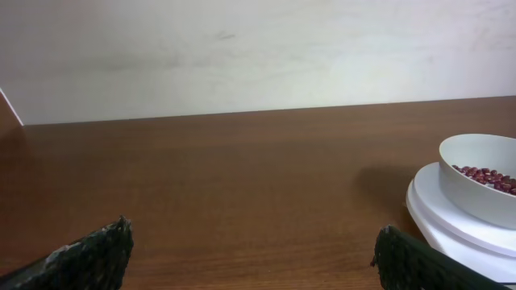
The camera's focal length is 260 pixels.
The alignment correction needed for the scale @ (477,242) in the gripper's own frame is twenty-one centimetres to the right and twelve centimetres down.
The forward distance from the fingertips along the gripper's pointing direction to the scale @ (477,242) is eleven centimetres.
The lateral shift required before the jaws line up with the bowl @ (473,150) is twenty-six centimetres to the right.
